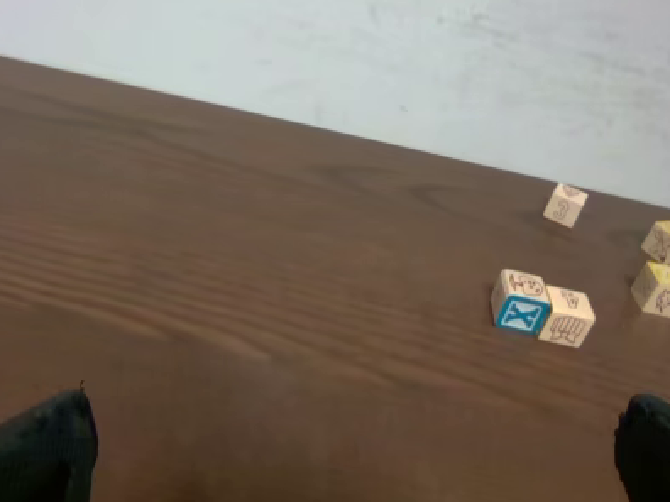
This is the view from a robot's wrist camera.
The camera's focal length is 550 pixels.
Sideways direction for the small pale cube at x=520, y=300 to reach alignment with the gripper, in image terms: left.
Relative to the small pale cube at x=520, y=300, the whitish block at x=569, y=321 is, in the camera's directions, 33 mm right, 15 mm down and 1 mm back.
